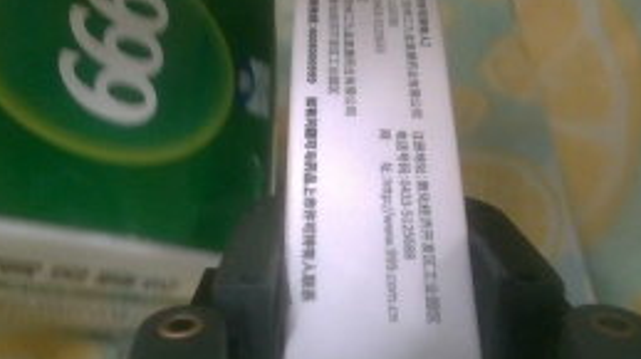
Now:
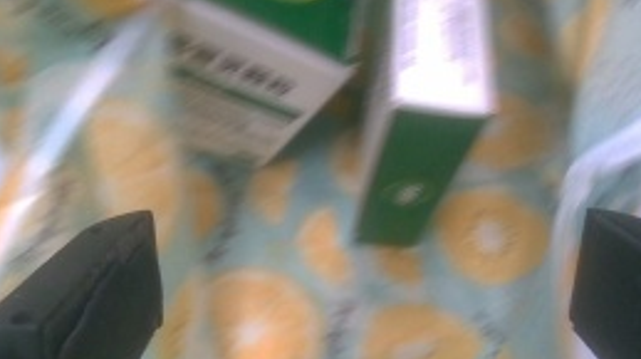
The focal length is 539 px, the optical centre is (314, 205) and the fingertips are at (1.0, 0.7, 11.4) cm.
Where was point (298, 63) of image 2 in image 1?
[169, 261]
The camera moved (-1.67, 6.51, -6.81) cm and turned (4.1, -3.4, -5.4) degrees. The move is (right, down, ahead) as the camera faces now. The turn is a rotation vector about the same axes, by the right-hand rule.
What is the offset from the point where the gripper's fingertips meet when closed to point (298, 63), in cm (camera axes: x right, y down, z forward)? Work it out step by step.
Same point in image 1: (169, 261)
Lens distortion: small
Without the rotation = (169, 261) rotated by (-4.1, 3.4, 5.4) degrees = (195, 287)
Disparity in y = 287 − 63 = 224 px
Pixels from centre = 287 − 205 = 82 px
Depth = (focal length × move down − pixels from centre × move ahead) ÷ disparity = (539 × 6.51 − 82 × (-6.81)) ÷ 224 = (3508.89 − (-558.42)) ÷ 224 = 4067.31 ÷ 224 = 18.2 cm
Right of the camera = (x − centre x) × depth ÷ focal length = (298 − 314) × 18.2 ÷ 539 = -0.5 cm
Down from the camera = (y − centre y) × depth ÷ focal length = (63 − 205) × 18.2 ÷ 539 = -4.8 cm
From the fingertips = (right, down, depth) − fingertips = (-0.5, -4.8, 18.2) − (1.0, 0.7, 11.4) = (-1.5, -5.5, 6.8) cm
Between the fingers? no
